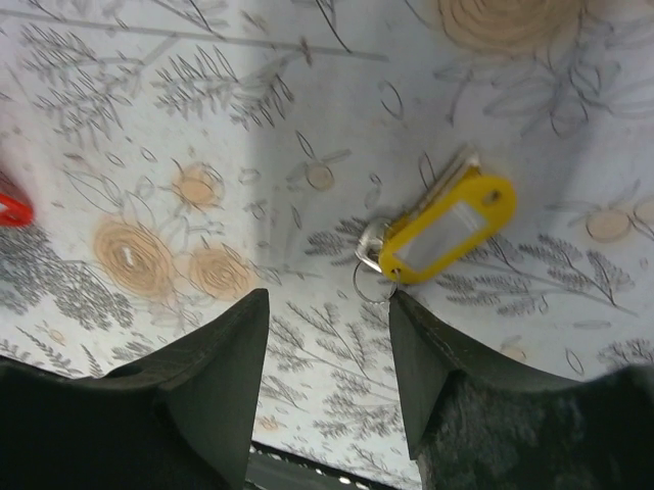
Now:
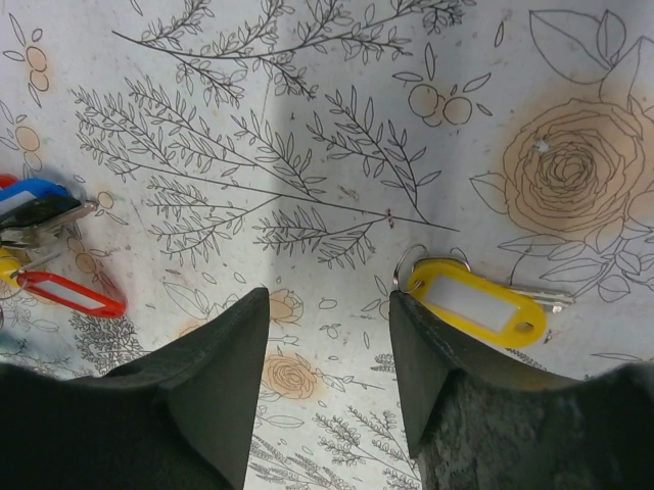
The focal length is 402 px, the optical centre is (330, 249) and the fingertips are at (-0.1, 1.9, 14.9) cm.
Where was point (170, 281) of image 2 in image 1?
[72, 169]
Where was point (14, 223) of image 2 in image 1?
out of view
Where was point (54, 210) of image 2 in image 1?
out of view
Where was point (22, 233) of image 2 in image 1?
out of view
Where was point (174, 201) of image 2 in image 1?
[56, 59]
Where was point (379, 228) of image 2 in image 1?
[295, 66]
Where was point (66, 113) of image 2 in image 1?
out of view
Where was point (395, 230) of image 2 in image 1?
[314, 66]
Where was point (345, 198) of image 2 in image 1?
[251, 28]
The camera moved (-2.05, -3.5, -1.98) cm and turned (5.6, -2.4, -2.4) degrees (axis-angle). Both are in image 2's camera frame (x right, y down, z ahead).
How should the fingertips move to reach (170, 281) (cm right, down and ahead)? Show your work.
Match in image 1: (72, 169)
Lens distortion: small
Corrected for the turn = (72, 169) rotated by (-5.6, 2.4, 2.4) degrees = (101, 201)
Parallax in y = 201 - 281 = -80 px
Pixels from centre = 201 - 249 = -48 px
Depth = (focal length * move down - pixels from centre * move ahead) / parallax = (402 * (-3.5) - (-48) * (-1.98)) / (-80) = (-1407 - 95.04) / (-80) = -1502.04 / (-80) = 18.8 cm
Right of the camera = (x - centre x) * depth / focal length = (170 - 330) * 18.8 / 402 = -7.5 cm
Down from the camera = (y - centre y) * depth / focal length = (281 - 249) * 18.8 / 402 = 1.5 cm
From the fingertips = (right, down, depth) - fingertips = (-7.5, 1.5, 18.8) - (-0.1, 1.9, 14.9) = (-7.4, -0.4, 3.9) cm
Between the fingers? no
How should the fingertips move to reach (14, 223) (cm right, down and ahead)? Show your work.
Match in image 1: out of view, so can't triangulate
Depth ≈ 17.6 cm
Right of the camera ≈ -14.1 cm
Down from the camera ≈ -1.2 cm
From the fingertips = (right, down, depth) - fingertips = (-14.1, -1.2, 17.6) - (-0.1, 1.9, 14.9) = (-14.0, -3.1, 2.7) cm
Between the fingers? no
